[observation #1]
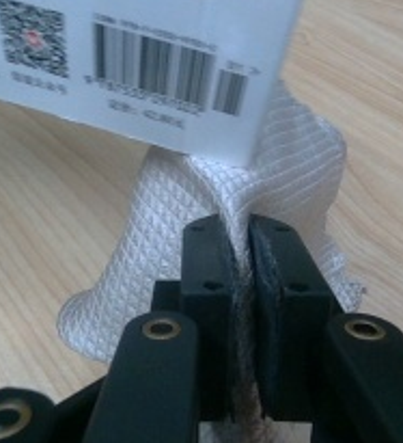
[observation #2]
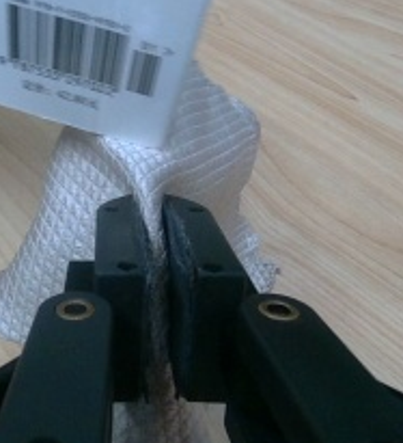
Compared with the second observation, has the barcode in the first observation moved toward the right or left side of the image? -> right
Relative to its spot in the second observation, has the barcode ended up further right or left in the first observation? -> right
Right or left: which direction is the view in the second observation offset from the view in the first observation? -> right
